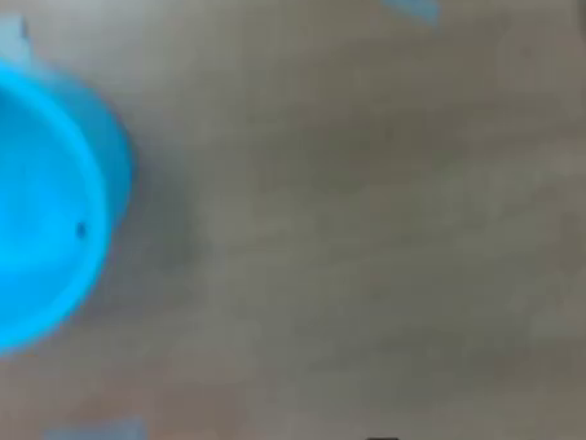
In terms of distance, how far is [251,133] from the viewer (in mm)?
309

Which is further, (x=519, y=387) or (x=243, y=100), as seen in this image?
(x=519, y=387)

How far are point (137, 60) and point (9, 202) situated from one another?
0.075m

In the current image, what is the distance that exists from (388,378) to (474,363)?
1.44 inches

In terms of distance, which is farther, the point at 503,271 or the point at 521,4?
the point at 503,271

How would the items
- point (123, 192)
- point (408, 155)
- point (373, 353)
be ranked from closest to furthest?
1. point (123, 192)
2. point (408, 155)
3. point (373, 353)

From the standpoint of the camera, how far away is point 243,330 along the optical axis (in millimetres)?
332

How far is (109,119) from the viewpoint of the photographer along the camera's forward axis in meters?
0.294

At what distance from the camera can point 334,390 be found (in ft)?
1.114

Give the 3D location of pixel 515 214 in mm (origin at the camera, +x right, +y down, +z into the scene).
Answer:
(89, -2, 317)

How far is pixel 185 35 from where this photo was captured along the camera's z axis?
11.78 inches

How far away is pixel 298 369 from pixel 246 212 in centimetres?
7.2

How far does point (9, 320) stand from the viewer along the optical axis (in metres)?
0.266

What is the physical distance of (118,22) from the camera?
29.8 cm

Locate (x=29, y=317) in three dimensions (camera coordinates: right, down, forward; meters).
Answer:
(-0.085, 0.032, 0.259)

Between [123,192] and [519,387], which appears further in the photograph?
[519,387]

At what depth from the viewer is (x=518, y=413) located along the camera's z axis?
0.342 m

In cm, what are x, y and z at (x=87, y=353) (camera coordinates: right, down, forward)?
(-8.6, 5.6, 33.6)

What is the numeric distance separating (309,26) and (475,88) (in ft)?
0.223

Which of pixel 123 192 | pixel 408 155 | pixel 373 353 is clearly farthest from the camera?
pixel 373 353

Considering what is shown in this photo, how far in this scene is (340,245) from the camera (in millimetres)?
321

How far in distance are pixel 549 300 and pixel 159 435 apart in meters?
0.175

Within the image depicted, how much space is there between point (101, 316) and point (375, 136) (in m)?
0.135
